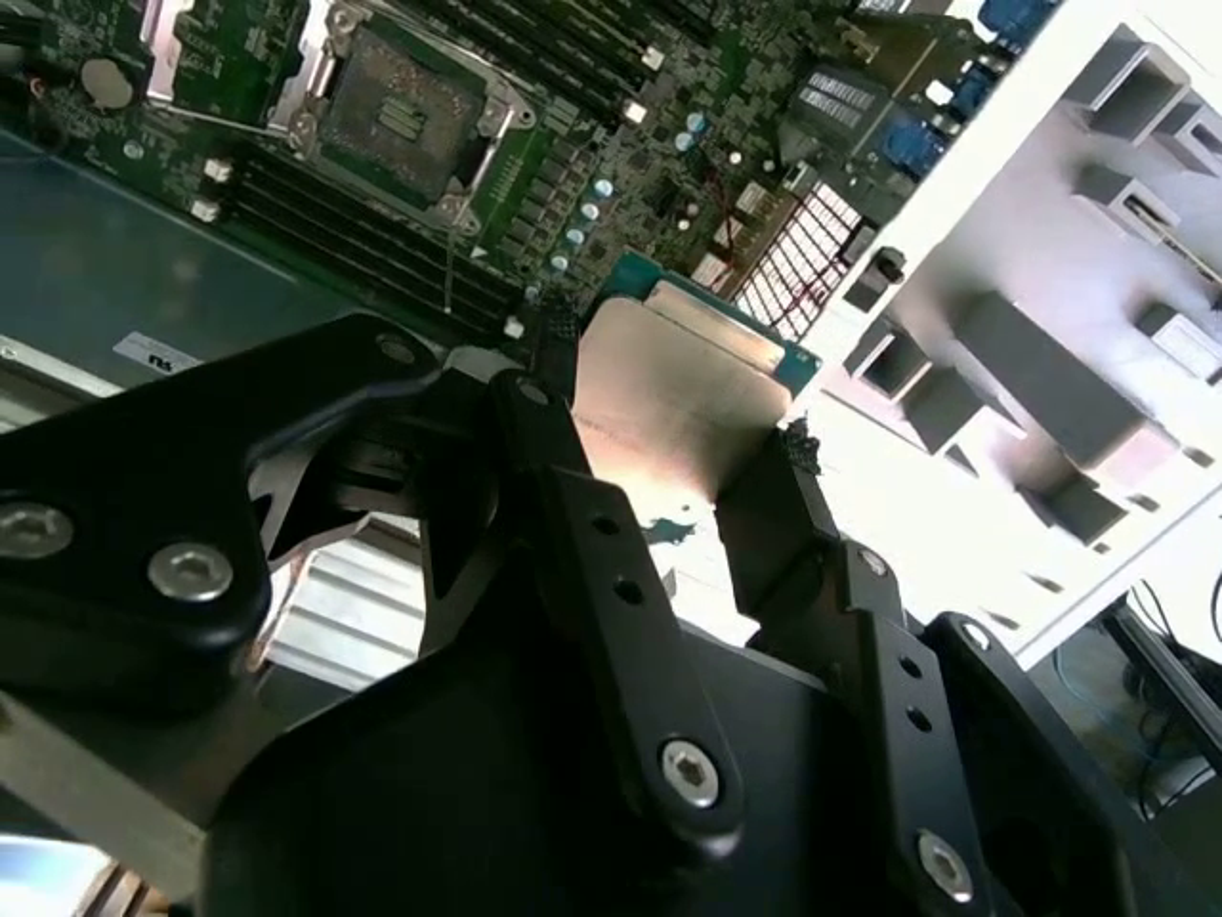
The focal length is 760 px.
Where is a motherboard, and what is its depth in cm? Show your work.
Position in the image: (447, 161)
Opposite edges: (102, 171), (781, 171)
Size in the image = 781 - 102 = 679 px
Actual size ≈ 31.1 cm
Depth = focal length * actual size / size in the image = 760 * 31.1 / 679 = 34.8 cm
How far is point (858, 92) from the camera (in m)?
0.260
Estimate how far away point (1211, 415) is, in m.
0.443
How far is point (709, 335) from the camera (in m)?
0.142
